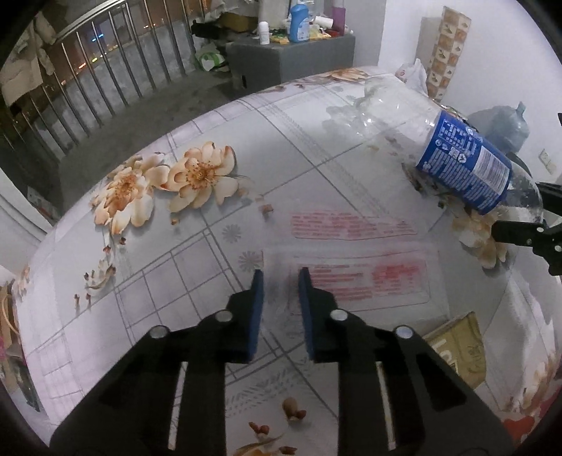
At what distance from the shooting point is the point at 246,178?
0.17 metres

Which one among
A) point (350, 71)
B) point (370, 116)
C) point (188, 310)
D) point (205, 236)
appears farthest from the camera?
point (350, 71)

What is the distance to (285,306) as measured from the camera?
0.12m

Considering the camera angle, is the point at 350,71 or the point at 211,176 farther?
the point at 350,71

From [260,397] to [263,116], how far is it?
0.24 metres

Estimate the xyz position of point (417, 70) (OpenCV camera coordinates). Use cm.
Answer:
(84.7, -96.6, 89.6)

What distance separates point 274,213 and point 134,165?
0.17 meters

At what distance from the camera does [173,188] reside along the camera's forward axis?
169 millimetres

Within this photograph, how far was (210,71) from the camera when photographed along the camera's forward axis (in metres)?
1.47

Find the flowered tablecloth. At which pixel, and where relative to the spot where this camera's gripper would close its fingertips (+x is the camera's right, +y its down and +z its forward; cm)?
[148,253], offset (-10.5, -1.2, 1.3)

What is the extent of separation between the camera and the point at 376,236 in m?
0.14

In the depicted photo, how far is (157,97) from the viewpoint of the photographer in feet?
4.40

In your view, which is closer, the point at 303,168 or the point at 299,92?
the point at 303,168

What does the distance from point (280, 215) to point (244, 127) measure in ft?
0.36

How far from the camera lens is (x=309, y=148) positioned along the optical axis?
18.4 cm

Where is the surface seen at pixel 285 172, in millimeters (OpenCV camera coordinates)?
(2, -42, 172)

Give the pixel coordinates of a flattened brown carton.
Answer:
(460,347)

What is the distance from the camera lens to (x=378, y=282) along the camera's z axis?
128 millimetres

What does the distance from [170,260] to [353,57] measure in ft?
4.41
